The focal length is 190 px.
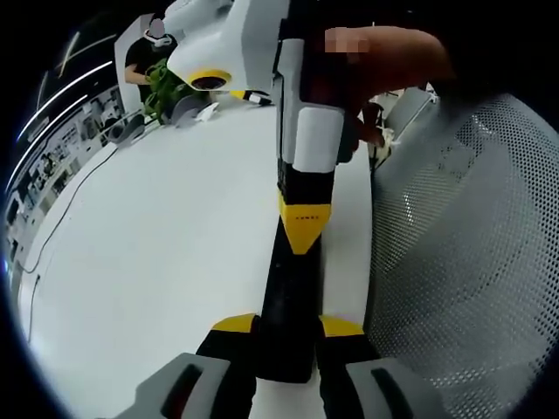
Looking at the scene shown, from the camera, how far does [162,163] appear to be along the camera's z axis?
0.903 feet

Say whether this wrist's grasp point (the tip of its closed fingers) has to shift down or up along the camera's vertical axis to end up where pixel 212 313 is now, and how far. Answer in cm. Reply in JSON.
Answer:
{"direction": "down", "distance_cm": 2.0}

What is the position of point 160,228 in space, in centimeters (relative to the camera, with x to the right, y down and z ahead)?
(-15.0, 0.5, 17.8)

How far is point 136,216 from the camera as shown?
7.48 inches

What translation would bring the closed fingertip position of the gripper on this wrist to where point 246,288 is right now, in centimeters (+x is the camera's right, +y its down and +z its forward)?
(-3.1, 0.1, 1.5)

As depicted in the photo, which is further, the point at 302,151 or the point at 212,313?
the point at 212,313

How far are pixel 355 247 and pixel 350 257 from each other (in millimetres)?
13

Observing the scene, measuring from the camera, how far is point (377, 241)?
0.168m

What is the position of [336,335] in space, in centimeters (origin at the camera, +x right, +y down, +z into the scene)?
(2.4, 5.6, 7.9)

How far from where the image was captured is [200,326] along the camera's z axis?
0.381 ft

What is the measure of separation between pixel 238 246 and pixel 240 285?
3.9 centimetres

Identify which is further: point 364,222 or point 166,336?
point 364,222

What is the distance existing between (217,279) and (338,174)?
195 millimetres

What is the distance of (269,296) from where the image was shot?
127 mm

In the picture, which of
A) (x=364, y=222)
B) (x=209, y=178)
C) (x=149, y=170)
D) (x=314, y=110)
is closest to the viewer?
(x=314, y=110)

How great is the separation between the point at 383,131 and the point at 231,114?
2.242ft

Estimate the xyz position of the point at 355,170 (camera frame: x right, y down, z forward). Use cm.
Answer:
(9.5, -7.6, 24.3)

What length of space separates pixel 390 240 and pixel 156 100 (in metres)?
0.705

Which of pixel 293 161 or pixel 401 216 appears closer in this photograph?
pixel 293 161

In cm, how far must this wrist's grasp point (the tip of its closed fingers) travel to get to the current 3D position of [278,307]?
1.3

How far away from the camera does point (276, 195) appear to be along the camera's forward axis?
20.8cm

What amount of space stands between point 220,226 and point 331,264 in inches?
4.49

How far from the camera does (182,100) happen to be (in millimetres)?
351

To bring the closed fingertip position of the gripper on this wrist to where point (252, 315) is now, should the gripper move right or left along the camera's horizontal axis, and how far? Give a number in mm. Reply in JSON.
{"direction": "left", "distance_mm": 20}

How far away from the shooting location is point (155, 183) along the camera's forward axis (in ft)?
0.773

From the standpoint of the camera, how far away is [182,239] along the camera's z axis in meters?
0.168

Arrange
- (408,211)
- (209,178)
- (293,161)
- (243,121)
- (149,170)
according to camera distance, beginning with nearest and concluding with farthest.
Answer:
(293,161) → (408,211) → (209,178) → (149,170) → (243,121)
